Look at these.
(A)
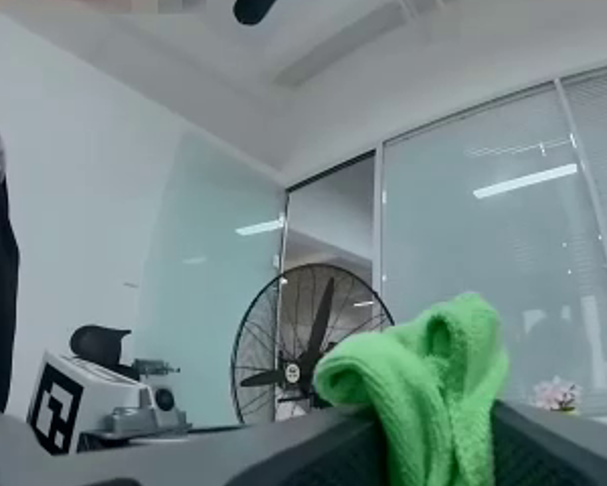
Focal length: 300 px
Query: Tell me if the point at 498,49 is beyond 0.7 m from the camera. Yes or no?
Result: Yes
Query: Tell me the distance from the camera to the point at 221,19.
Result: 2.2 m
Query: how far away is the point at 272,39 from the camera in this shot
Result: 2.3 m
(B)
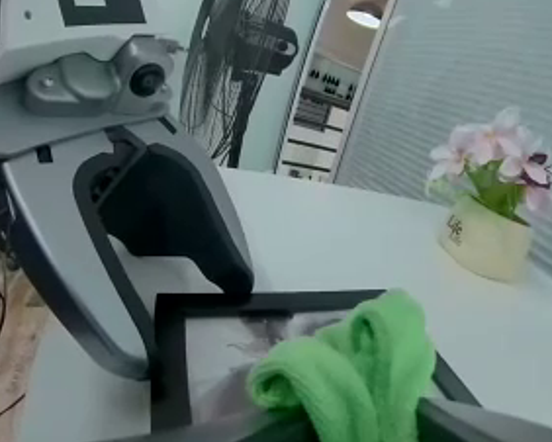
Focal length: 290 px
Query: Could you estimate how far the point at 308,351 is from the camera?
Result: 0.1 m
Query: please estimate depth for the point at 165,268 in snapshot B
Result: 0.2 m
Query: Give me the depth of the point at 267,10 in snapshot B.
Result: 0.7 m
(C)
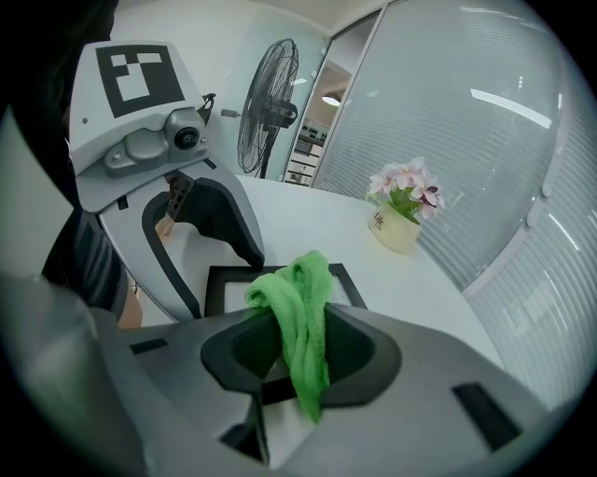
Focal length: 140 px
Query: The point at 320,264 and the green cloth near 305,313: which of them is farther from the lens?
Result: The point at 320,264
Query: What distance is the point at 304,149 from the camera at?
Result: 2.4 m
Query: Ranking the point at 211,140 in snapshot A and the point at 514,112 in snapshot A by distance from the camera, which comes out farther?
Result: The point at 211,140 in snapshot A
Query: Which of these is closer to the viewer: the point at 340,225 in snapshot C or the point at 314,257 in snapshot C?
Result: The point at 314,257 in snapshot C
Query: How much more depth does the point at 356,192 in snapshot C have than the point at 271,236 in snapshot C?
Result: 0.5 m
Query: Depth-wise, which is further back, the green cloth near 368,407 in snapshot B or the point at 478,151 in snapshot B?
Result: The point at 478,151 in snapshot B
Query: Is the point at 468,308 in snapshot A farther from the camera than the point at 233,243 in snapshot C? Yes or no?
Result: No
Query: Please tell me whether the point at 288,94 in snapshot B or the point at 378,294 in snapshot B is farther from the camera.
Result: The point at 288,94 in snapshot B
